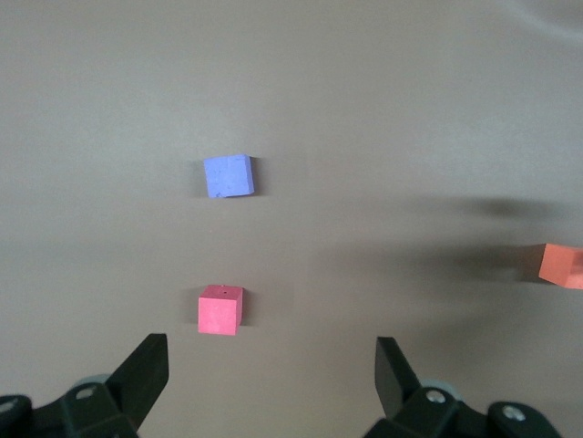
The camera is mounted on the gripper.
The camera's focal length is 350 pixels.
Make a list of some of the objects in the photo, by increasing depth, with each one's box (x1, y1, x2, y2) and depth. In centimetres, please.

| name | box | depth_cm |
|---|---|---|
| blue cube | [204, 154, 254, 198] | 52.3 |
| orange cube | [538, 244, 583, 289] | 54.9 |
| pink cube | [199, 285, 243, 336] | 55.2 |

